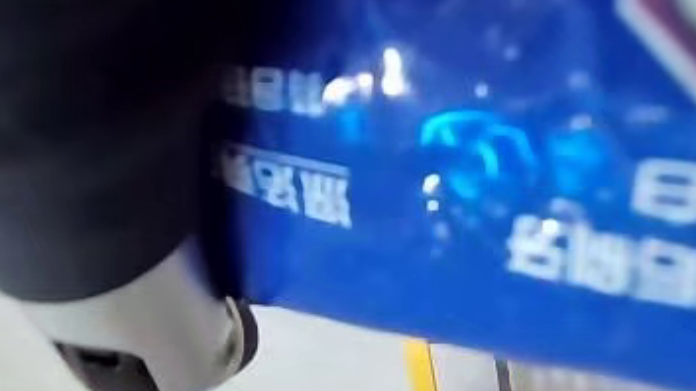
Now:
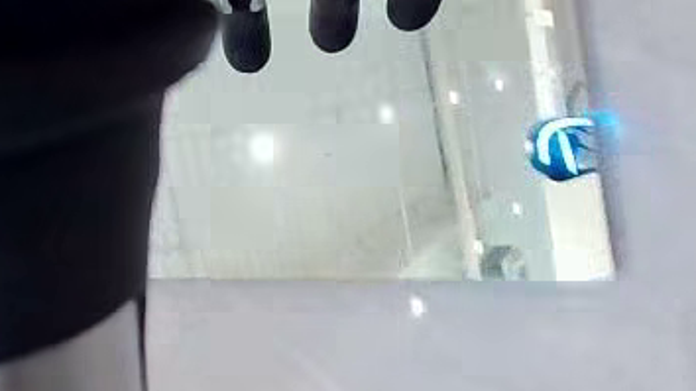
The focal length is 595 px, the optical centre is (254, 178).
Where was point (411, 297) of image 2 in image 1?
hidden
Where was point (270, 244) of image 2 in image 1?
hidden
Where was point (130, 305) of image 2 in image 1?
on the gripper
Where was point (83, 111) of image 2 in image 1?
on the gripper
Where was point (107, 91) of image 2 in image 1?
on the gripper
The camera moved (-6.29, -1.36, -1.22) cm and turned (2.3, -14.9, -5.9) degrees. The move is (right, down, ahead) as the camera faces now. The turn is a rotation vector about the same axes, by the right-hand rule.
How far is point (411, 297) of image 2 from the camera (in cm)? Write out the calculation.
Same point in image 1: hidden, so can't triangulate
Estimated depth ≈ 48.9 cm
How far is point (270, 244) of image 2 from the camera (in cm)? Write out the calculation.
Same point in image 1: hidden, so can't triangulate
Estimated depth ≈ 54.8 cm
